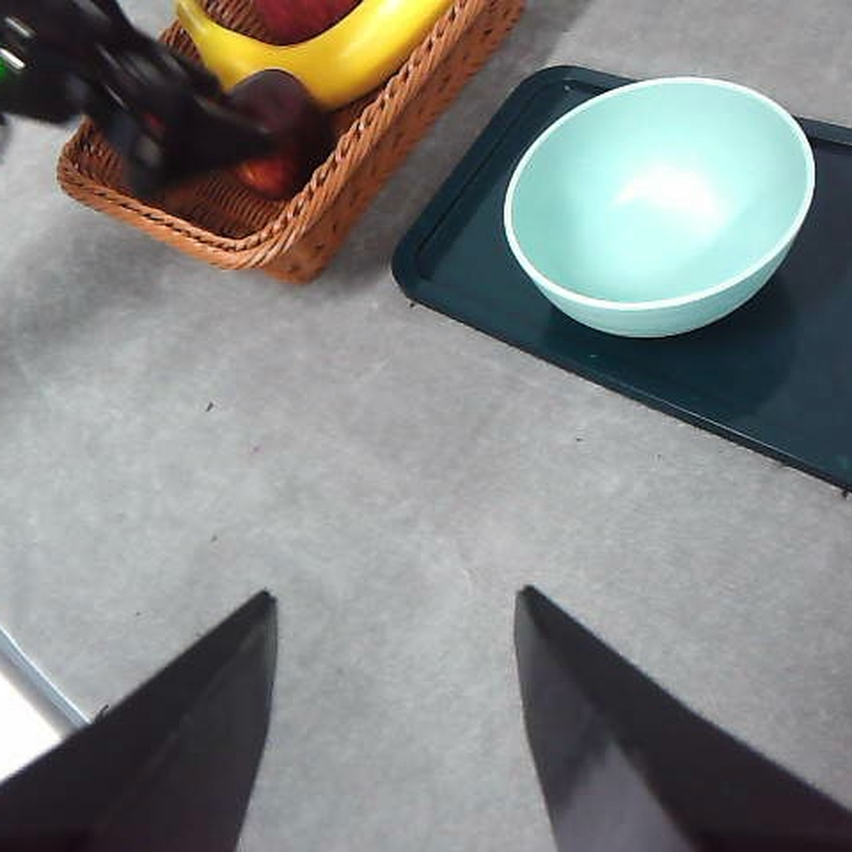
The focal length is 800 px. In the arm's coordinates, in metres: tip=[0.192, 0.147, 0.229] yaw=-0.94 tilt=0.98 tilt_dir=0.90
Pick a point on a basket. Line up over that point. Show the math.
Basket: pixel (304, 229)
Spot straight below the gripper: (601, 796)
Gap right in the picture: about -0.098 m
Gap up in the picture: about 0.244 m
Picture right, in the arm's axes = (cos(yaw), sin(yaw)) = (cos(-0.94), sin(-0.94)) = (0.590, -0.808)
Picture up, in the arm's axes = (-sin(yaw), cos(yaw)) = (0.808, 0.590)
Move = gap right * picture right + gap up * picture up = -0.098 * (0.590, -0.808) + 0.244 * (0.808, 0.590) = (0.139, 0.223) m
New position = tip + move = (0.192, 0.147) + (0.139, 0.223) = (0.331, 0.370) m
Length of the move = sqrt(0.139^2 + 0.223^2) = 0.263 m
Lined up before moving (within 0.02 m)? 0.263 >= 0.02, so no
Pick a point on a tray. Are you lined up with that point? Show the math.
Tray: pixel (822, 377)
Spot straight below the gripper: (601, 796)
Gap right in the picture: about 0.109 m
Gap up in the picture: about 0.151 m
Picture right, in the arm's axes = (cos(yaw), sin(yaw)) = (cos(-0.94), sin(-0.94)) = (0.590, -0.808)
Picture up, in the arm's axes = (-sin(yaw), cos(yaw)) = (0.808, 0.590)
Move = gap right * picture right + gap up * picture up = 0.109 * (0.590, -0.808) + 0.151 * (0.808, 0.590) = (0.186, 0.001) m
New position = tip + move = (0.192, 0.147) + (0.186, 0.001) = (0.378, 0.148) m
Length of the move = sqrt(0.186^2 + 0.001^2) = 0.186 m
Lined up (within 0.02 m)? 0.186 >= 0.02, so no
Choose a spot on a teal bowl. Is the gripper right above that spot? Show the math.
Teal bowl: pixel (659, 203)
Spot straight below the gripper: (601, 796)
Gap right in the picture: about 0.064 m
Gap up in the picture: about 0.253 m
Picture right, in the arm's axes = (cos(yaw), sin(yaw)) = (cos(-0.94), sin(-0.94)) = (0.590, -0.808)
Picture up, in the arm's axes = (-sin(yaw), cos(yaw)) = (0.808, 0.590)
Move = gap right * picture right + gap up * picture up = 0.064 * (0.590, -0.808) + 0.253 * (0.808, 0.590) = (0.242, 0.098) m
New position = tip + move = (0.192, 0.147) + (0.242, 0.098) = (0.434, 0.245) m
Length of the move = sqrt(0.242^2 + 0.098^2) = 0.261 m
Lined up (within 0.02 m)? 0.261 >= 0.02, so no
